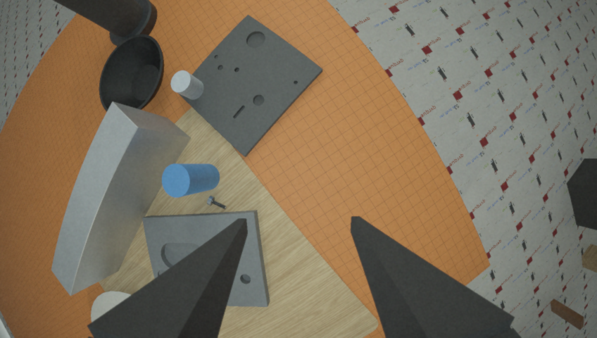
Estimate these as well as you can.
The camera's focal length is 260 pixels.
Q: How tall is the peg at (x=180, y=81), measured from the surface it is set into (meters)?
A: 0.04 m
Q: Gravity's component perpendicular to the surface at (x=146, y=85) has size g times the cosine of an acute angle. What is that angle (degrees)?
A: 0°
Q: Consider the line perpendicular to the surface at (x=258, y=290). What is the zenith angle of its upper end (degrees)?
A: 0°
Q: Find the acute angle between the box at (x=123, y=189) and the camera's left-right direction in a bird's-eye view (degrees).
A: 53°
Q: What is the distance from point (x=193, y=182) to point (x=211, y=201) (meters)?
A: 0.07 m
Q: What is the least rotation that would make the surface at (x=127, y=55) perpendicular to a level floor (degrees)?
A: 34°
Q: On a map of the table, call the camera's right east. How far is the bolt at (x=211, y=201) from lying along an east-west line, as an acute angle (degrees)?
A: 22°
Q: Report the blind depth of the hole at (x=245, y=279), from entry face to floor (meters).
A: 0.01 m
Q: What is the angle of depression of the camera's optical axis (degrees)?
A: 85°
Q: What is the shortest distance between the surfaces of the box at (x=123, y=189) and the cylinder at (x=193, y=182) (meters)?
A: 0.03 m
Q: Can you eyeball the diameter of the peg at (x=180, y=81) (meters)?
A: 0.03 m
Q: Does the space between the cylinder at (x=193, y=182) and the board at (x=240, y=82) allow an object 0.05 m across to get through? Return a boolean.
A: false
